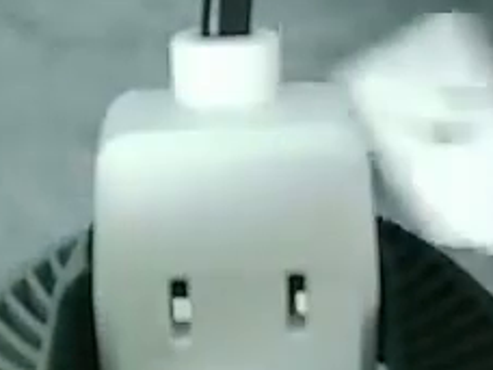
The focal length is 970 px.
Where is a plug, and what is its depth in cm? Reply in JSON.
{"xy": [236, 249], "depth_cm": 10.7}
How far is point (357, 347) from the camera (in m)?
0.110
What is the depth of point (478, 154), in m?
0.226
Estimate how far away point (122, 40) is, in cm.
24.6
